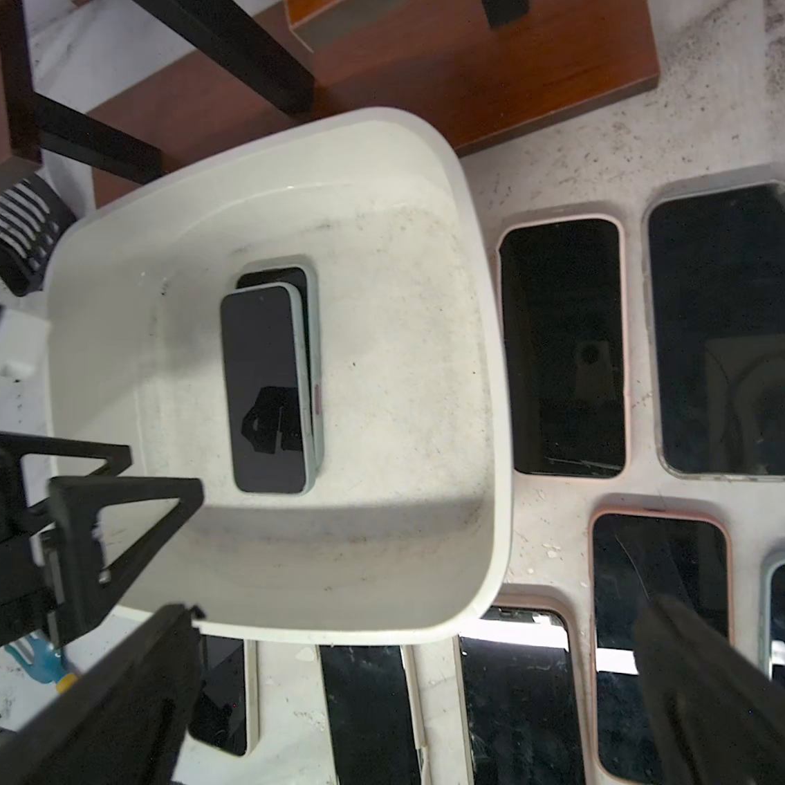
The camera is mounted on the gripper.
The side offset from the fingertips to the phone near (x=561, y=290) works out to 9.0 cm to the right.
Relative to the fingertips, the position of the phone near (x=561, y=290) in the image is higher.
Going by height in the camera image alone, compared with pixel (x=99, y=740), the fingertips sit higher.
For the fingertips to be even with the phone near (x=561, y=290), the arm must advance 21.6 cm.
